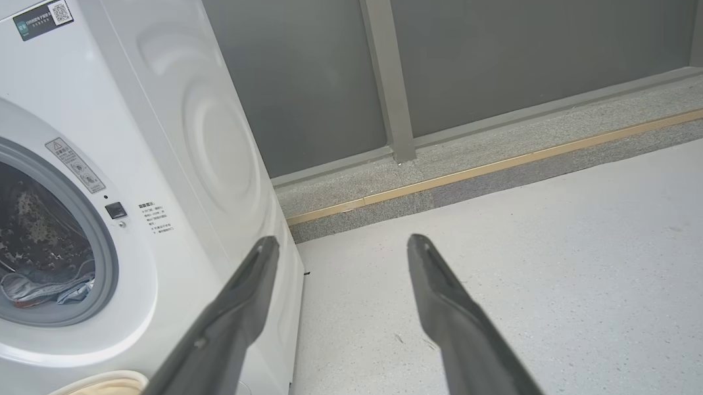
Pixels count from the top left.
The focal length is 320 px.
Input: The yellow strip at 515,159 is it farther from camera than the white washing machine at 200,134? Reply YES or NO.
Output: YES
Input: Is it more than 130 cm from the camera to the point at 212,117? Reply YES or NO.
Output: NO
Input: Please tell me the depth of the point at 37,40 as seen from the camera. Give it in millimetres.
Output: 340 mm
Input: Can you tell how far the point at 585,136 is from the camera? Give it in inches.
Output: 44.5 in
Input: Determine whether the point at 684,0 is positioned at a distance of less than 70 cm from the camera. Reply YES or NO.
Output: NO
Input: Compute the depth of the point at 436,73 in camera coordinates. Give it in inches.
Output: 50.0 in
